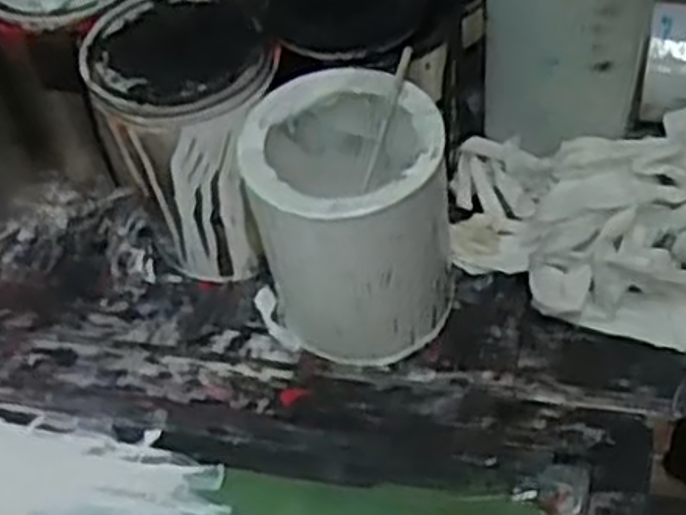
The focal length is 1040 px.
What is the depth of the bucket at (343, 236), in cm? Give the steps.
Opposite edges: (343, 68), (343, 366)
Physical span ≈ 17.7 cm
Span in pixels = 366 - 68 = 298 px
Depth = focal length × physical span / span in pixels = 1040 × 17.7 / 298 = 61.8 cm
